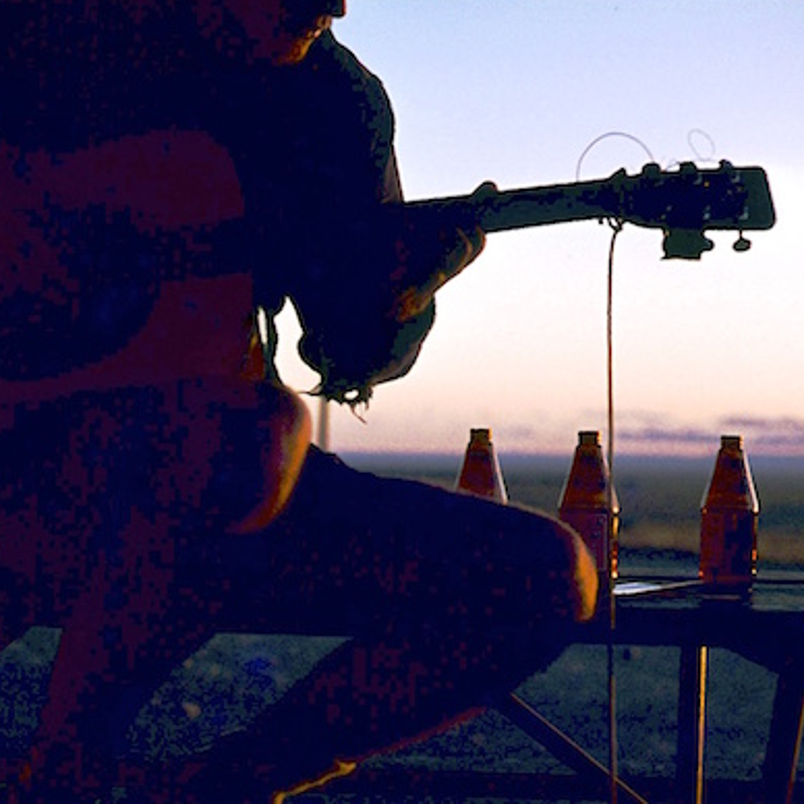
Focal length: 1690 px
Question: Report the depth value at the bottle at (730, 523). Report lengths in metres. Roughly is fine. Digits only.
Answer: 2.00

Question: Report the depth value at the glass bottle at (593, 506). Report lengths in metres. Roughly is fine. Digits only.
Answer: 1.98

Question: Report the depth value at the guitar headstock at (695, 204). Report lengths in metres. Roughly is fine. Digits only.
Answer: 1.79

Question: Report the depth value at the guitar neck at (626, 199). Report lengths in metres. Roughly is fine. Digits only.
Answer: 1.80

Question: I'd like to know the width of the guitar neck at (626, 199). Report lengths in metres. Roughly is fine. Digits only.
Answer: 0.05

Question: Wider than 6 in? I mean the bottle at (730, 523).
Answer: No.

